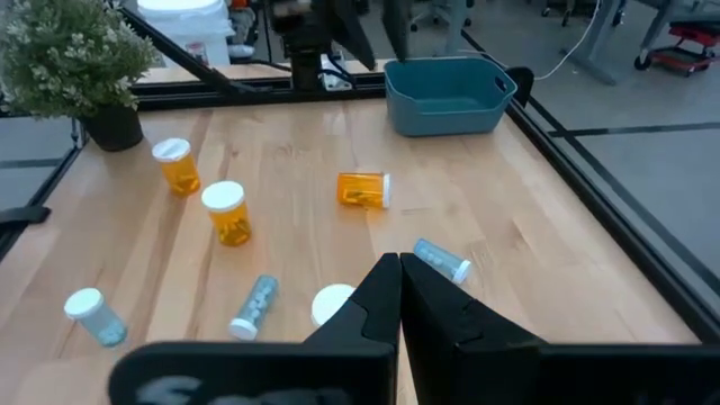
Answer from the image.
1. If a divider were set up midway between the round white cap at (335,293) and the small pale blue bottle at (88,309), which compartment would the round white cap at (335,293) end up in, from the camera's view: left or right?
right
2. If x runs from the photo's left edge rightward, is the small pale blue bottle at (88,309)'s x minus the round white cap at (335,293)'s x negative?
yes
